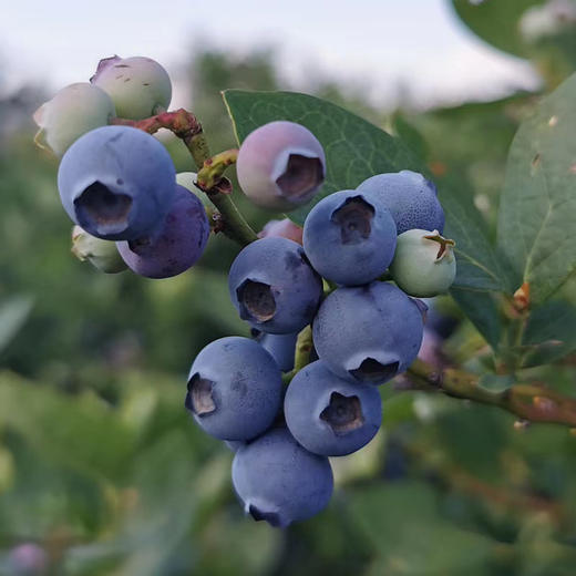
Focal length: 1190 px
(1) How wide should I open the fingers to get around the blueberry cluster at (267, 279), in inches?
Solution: 1.8 inches
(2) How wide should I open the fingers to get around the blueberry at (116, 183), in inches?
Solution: 0.6 inches
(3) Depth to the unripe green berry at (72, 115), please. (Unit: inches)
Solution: 6.5 inches
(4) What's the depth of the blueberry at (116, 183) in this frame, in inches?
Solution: 6.2 inches
